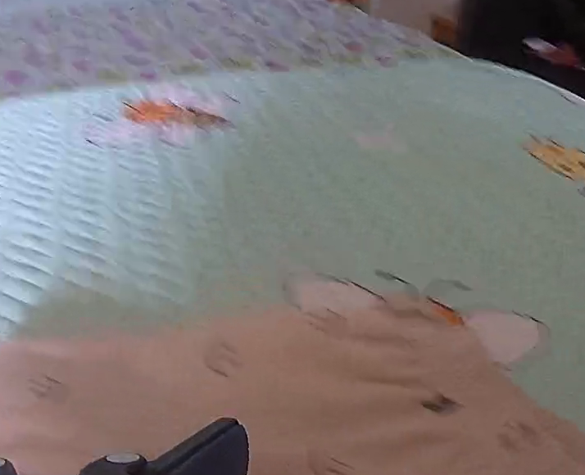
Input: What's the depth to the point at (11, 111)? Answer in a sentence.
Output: The point at (11, 111) has a depth from the camera of 638 mm.
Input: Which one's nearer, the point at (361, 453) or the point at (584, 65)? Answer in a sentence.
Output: For the point at (361, 453) versus the point at (584, 65), closer to the camera is the point at (361, 453).
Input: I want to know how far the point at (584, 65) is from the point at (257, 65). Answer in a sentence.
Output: The segment joining the point at (584, 65) and the point at (257, 65) has a length of 1028 mm.
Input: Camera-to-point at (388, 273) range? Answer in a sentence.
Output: Relative to the camera, the point at (388, 273) sits at a depth of 364 mm.
